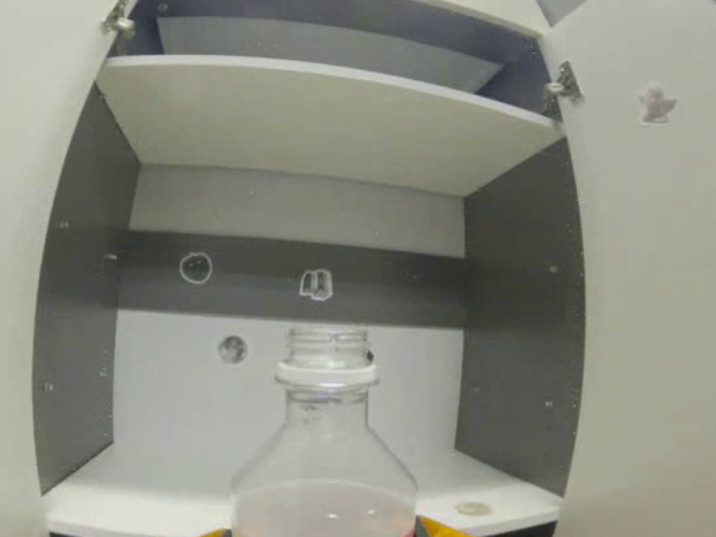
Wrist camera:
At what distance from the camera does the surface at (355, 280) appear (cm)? approximately 60.4 cm
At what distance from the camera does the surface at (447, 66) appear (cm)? approximately 54.9 cm
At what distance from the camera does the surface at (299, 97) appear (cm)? approximately 40.6 cm
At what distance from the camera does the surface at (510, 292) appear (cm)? approximately 52.4 cm
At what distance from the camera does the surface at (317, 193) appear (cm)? approximately 61.1 cm
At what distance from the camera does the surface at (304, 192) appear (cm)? approximately 60.5 cm
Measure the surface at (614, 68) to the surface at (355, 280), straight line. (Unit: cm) approximately 46.0 cm
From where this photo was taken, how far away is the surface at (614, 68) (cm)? approximately 33.1 cm
